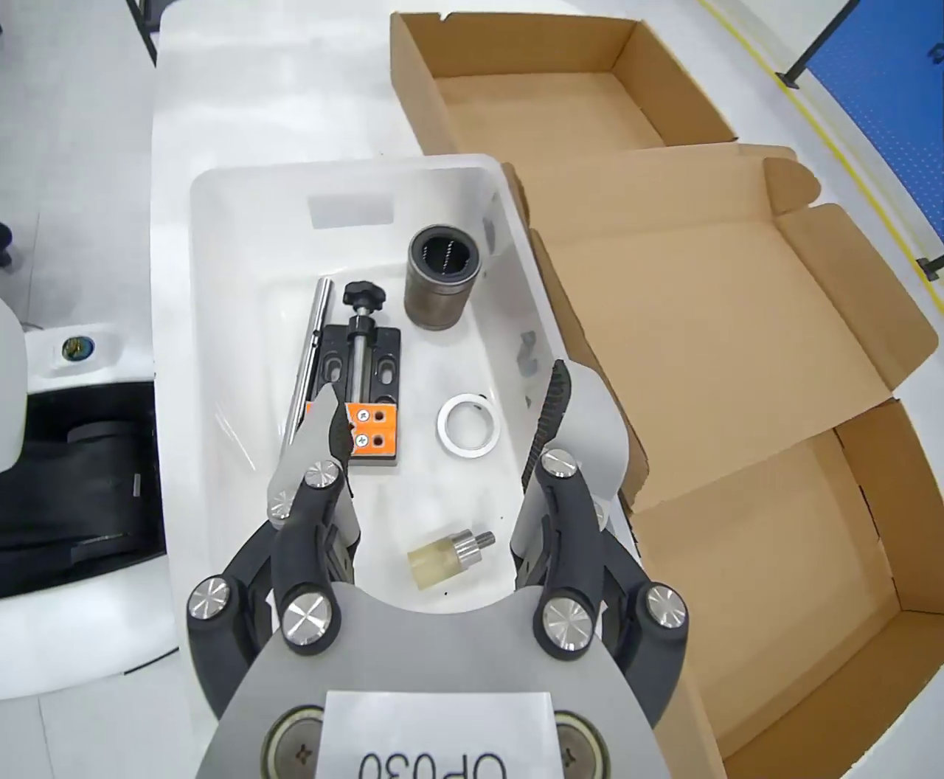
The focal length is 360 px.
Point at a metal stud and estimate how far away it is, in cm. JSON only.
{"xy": [445, 558], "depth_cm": 23.6}
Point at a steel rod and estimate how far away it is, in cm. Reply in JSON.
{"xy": [307, 353], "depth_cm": 27.9}
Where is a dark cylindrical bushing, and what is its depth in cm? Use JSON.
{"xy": [439, 277], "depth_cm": 23.9}
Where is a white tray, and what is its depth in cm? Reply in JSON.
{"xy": [220, 243], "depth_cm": 23.5}
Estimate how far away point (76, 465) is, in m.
0.55
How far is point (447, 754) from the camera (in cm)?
4.6
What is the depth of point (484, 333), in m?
0.30
